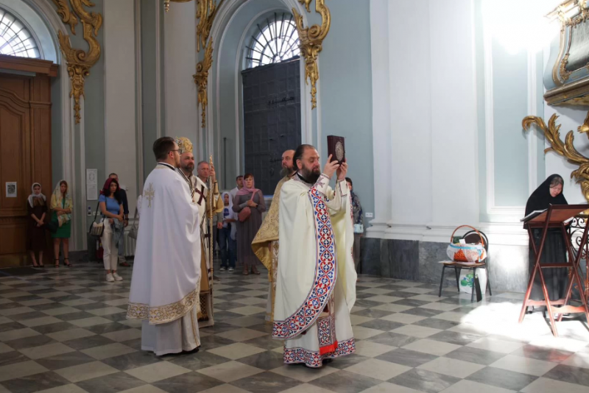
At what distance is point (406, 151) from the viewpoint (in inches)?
312

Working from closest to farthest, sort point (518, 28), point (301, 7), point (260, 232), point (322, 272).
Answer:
1. point (322, 272)
2. point (260, 232)
3. point (518, 28)
4. point (301, 7)

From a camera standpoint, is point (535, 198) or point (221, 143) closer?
point (535, 198)

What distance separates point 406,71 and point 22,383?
21.3ft

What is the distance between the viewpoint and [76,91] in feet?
36.2

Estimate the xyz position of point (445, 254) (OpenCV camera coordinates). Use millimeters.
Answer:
(2118, 809, 7270)

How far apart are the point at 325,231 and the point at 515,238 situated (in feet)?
12.7

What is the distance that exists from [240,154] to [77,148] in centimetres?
359

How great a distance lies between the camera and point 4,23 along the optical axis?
1079cm

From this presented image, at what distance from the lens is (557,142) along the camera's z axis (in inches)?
252

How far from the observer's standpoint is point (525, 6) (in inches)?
268

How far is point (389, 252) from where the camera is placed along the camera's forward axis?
8.02 m

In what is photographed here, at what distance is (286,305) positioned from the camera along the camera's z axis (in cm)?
381

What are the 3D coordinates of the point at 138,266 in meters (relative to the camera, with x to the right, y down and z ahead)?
(-1.28, 0.58, 4.26)

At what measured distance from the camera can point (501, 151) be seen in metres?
7.02

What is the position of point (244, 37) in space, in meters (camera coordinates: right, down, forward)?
(-1.20, -3.78, 12.36)

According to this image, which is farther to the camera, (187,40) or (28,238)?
(187,40)

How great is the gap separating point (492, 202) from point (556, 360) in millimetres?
3464

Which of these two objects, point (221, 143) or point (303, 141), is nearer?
point (303, 141)

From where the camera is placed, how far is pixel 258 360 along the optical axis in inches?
161

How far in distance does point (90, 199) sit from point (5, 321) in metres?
5.84

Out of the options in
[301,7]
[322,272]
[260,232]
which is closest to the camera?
[322,272]

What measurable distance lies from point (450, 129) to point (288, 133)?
434 centimetres
